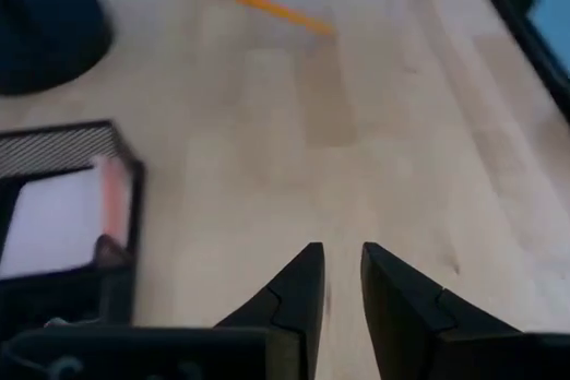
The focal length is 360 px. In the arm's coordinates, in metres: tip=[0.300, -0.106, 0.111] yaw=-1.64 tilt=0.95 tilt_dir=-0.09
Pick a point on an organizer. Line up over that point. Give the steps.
Organizer: pixel (6, 307)
Spot straight below the gripper: (320, 346)
Gap right in the picture ≈ -0.184 m
Gap up in the picture ≈ 0.017 m
Picture right, in the arm's axes = (cos(yaw), sin(yaw)) = (cos(-1.64), sin(-1.64)) = (-0.069, -0.998)
Picture up, in the arm's axes = (-sin(yaw), cos(yaw)) = (0.998, -0.069)
Move = gap right × picture right + gap up × picture up = -0.184 × (-0.069, -0.998) + 0.017 × (0.998, -0.069) = (0.030, 0.182) m
Goal = tip + move = (0.300, -0.106) + (0.030, 0.182) = (0.330, 0.076) m
Length of the move = √(0.030² + 0.182²) = 0.184 m
Already lined up (within 0.02 m)? 0.184 ≥ 0.02, so no
